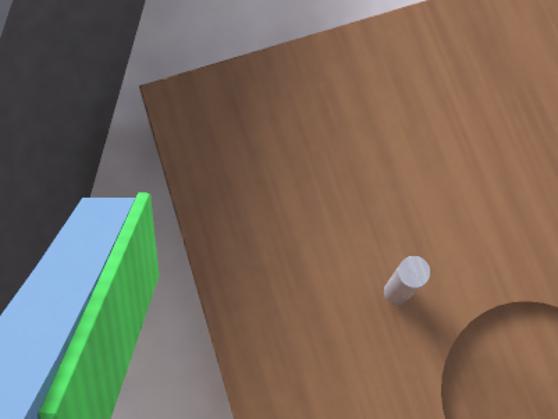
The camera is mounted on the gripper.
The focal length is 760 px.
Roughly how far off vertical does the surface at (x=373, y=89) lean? 90°
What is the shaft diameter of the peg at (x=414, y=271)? 0.6 cm
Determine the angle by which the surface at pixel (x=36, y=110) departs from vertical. 0°
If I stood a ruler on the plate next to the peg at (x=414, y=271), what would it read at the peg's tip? 3.1 cm
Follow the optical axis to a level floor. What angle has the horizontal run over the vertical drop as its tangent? 13°
